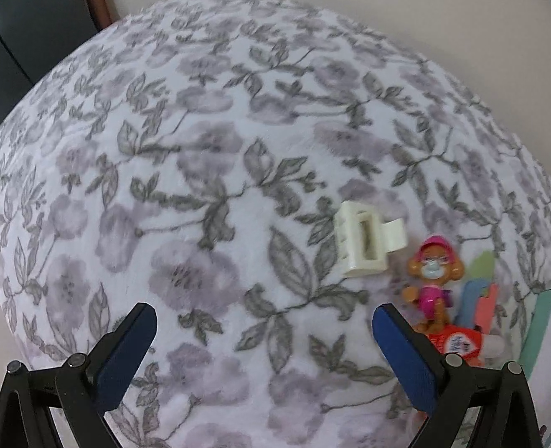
the point at x=247, y=113 distance from lens = 24.2 centimetres
depth to the point at x=191, y=75 = 26.8 centimetres
the point at x=204, y=189 camera distance = 21.1 centimetres
the point at x=65, y=116–the point at x=290, y=431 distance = 45.1 centimetres
